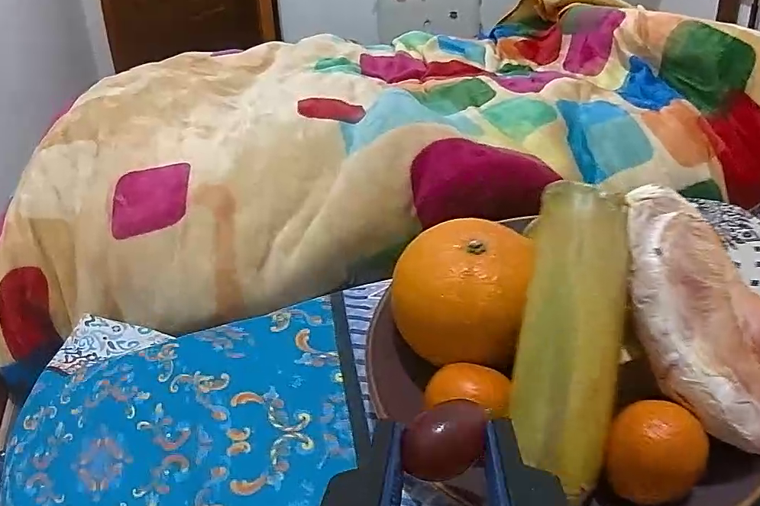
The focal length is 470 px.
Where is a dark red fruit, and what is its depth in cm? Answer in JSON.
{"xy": [442, 443], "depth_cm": 11.5}
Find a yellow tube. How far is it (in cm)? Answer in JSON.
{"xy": [569, 343], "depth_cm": 13.8}
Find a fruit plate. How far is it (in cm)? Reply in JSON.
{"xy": [735, 481], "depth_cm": 14.0}
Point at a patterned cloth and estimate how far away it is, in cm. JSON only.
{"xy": [205, 188], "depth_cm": 39.5}
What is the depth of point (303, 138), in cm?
44.2
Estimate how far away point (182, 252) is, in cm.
37.4
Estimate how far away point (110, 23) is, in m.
1.608
